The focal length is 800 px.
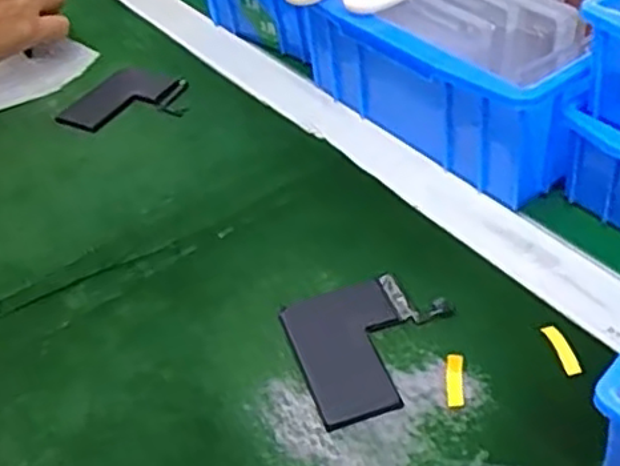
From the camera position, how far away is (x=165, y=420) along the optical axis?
373 mm

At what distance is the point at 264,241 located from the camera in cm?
46.1

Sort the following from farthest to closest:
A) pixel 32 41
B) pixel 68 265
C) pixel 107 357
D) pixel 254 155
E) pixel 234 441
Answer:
1. pixel 32 41
2. pixel 254 155
3. pixel 68 265
4. pixel 107 357
5. pixel 234 441

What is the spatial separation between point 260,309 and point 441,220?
0.395 feet

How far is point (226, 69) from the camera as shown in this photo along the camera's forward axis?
2.046 ft

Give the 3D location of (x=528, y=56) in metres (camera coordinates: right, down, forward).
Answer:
(0.136, -0.109, 0.495)

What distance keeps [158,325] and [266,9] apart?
298mm

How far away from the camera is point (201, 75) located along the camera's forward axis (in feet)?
2.035

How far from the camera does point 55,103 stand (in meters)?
0.602

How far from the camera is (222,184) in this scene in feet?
1.625

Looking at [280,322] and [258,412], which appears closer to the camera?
[258,412]

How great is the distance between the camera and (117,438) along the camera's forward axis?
1.208ft

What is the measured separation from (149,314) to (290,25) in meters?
0.285

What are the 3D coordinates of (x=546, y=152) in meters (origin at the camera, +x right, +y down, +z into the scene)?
(0.129, -0.044, 0.437)

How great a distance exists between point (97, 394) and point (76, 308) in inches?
2.56

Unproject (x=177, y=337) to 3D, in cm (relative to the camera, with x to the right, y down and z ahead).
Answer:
(-6.9, 5.4, 41.1)

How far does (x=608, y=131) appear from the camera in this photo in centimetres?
40.9

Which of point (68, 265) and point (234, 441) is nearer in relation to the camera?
point (234, 441)

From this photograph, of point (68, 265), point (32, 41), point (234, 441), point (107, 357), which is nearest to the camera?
point (234, 441)

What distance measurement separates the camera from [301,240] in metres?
0.457

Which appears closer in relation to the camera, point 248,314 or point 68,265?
point 248,314

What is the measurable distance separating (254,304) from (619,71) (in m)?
0.215

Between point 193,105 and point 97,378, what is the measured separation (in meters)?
0.250
